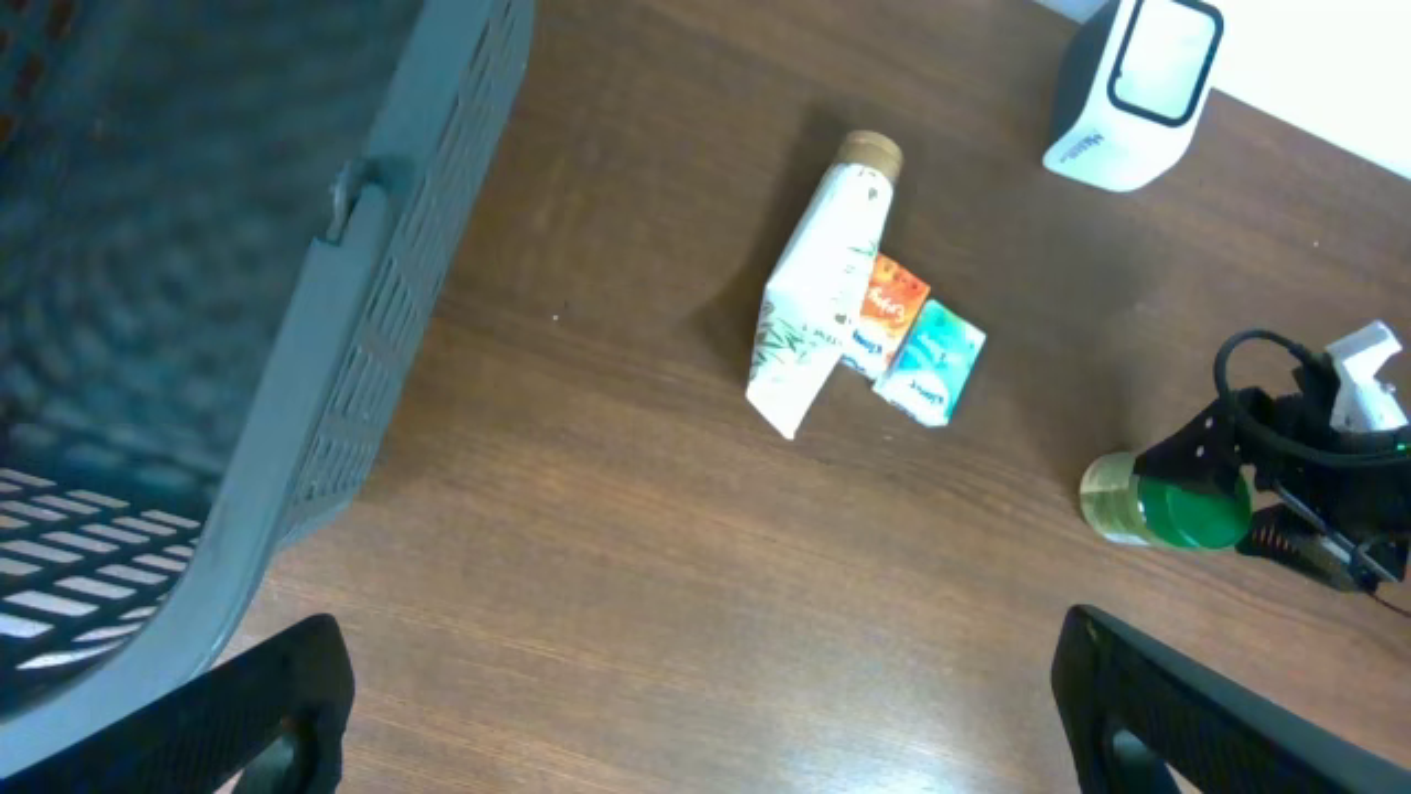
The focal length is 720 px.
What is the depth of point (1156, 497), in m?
0.451
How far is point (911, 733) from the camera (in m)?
0.484
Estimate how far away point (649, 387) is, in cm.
47.8
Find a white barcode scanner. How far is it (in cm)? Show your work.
Pixel: (1138, 62)
Endpoints: (1062, 73), (1201, 106)
Apparent size = sqrt((1201 - 1062)**2 + (106 - 73)**2) = 143 px
Actual size ~ 10.2 cm
Distance = focal length * actual size / apparent size = 720 * 10.2 / 143 = 51.4 cm
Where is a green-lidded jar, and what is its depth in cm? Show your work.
Pixel: (1143, 510)
Endpoints: (1080, 488), (1249, 522)
Apparent size = sqrt((1249 - 1080)**2 + (522 - 488)**2) = 172 px
Actual size ~ 11.7 cm
Distance = focal length * actual size / apparent size = 720 * 11.7 / 172 = 49.0 cm
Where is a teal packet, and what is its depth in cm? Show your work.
Pixel: (922, 382)
Endpoints: (906, 412), (963, 320)
Apparent size = sqrt((963 - 906)**2 + (412 - 320)**2) = 108 px
Actual size ~ 7.7 cm
Distance = focal length * actual size / apparent size = 720 * 7.7 / 108 = 51.3 cm
